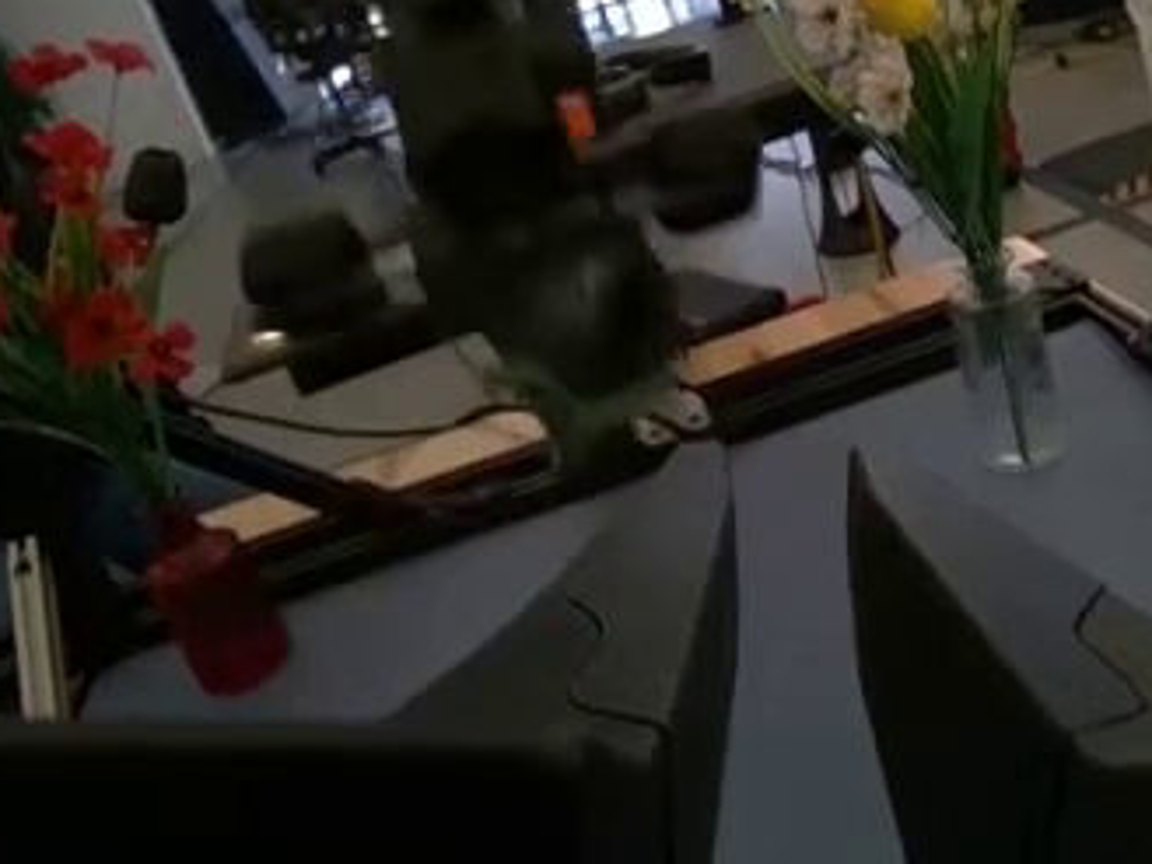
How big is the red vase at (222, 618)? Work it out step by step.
True span: about 12.5 cm
Edges: (164, 508), (257, 684)
Apparent span = sqrt((257 - 164)^2 + (684 - 508)^2) = 199 px
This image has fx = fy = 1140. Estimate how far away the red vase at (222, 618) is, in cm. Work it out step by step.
Depth = focal length * true span / apparent span = 1140 * 12.5 / 199 = 71.6 cm
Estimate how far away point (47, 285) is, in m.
0.603
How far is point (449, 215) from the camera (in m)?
0.379
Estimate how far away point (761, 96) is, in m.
1.147
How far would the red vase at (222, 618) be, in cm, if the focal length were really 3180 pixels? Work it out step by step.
Depth = focal length * true span / apparent span = 3180 * 12.5 / 199 = 199.7 cm
